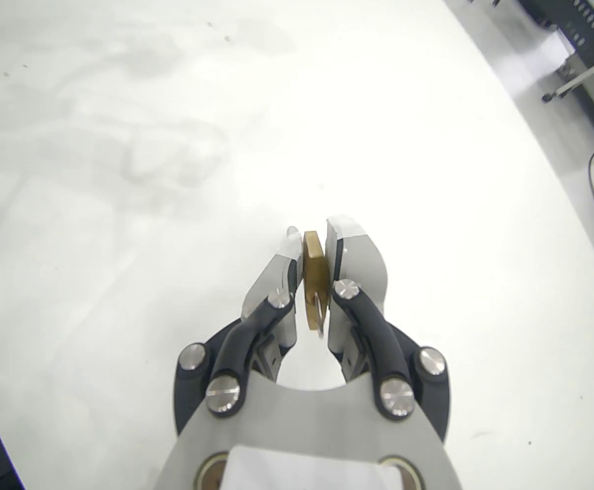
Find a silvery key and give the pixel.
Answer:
(319,312)

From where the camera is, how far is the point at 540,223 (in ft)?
0.82

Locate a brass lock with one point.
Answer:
(313, 276)

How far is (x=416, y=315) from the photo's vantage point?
0.652 feet

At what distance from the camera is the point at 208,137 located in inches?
7.50

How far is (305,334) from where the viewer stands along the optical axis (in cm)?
17.7

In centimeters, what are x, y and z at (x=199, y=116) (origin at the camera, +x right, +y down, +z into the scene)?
(-8.2, -10.9, 19.2)

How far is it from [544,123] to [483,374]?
225.0cm

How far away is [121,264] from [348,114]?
233 millimetres

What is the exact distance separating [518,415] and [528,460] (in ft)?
0.17

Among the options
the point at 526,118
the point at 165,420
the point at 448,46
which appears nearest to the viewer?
the point at 165,420

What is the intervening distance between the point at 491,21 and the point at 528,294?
263.2 cm

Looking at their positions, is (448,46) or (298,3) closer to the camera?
(298,3)

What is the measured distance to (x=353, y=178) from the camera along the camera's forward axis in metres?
0.21

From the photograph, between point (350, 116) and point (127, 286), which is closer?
point (127, 286)

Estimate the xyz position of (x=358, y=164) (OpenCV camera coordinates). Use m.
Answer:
(0.059, -0.076, 0.213)

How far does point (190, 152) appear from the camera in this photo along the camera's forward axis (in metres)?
0.19

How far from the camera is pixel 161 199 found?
17.6 centimetres

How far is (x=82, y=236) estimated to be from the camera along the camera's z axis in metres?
0.16
